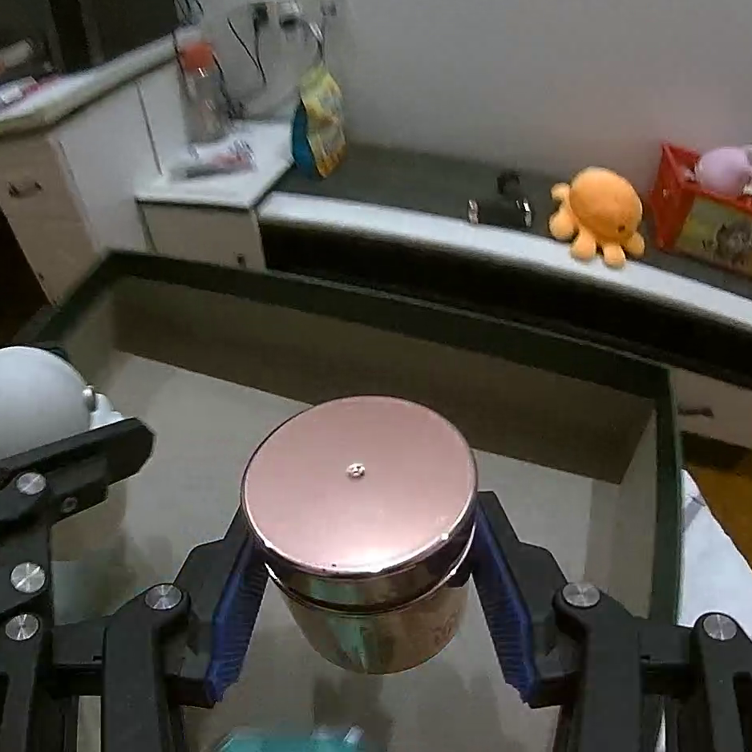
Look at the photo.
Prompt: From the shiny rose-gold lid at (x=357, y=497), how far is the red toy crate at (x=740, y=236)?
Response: 102 centimeters

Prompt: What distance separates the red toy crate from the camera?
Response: 74 centimeters

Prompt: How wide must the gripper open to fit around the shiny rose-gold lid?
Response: 4 centimeters

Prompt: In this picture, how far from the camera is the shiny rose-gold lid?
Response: 8 centimeters

